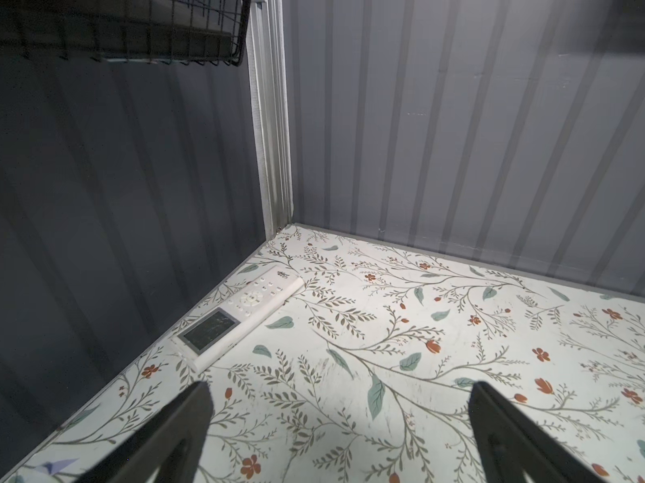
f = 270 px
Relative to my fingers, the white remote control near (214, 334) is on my left.
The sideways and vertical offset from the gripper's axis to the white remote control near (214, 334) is 5.1 inches to the left and 4.8 inches down.
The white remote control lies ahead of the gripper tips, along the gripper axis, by 5.8 inches.
